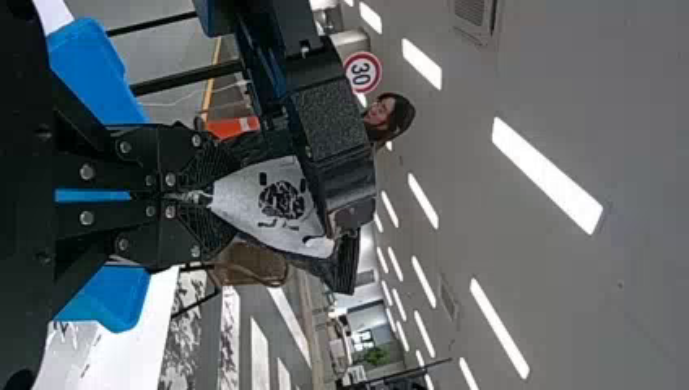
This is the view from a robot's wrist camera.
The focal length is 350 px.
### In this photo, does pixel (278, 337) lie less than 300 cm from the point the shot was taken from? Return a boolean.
False

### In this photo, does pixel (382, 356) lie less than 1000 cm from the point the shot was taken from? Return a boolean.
True

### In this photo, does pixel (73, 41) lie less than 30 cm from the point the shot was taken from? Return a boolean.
False

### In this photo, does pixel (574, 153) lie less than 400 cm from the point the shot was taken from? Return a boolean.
True

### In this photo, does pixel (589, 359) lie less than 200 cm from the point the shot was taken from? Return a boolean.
False

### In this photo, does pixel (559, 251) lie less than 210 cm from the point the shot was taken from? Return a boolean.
False

